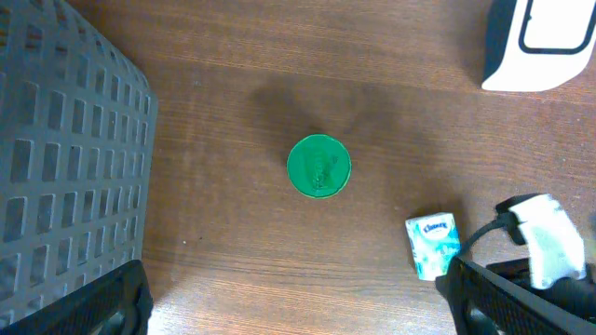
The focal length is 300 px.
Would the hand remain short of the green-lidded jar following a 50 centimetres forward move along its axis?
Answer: No
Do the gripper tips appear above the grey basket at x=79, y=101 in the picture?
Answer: No.
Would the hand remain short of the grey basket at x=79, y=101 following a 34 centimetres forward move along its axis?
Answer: No
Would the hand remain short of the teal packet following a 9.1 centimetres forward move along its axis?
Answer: Yes
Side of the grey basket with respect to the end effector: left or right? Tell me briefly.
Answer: Left.
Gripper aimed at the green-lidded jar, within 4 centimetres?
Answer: No
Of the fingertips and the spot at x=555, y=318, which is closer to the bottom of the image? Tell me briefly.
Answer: The spot at x=555, y=318 is nearer the bottom of the image than the fingertips.
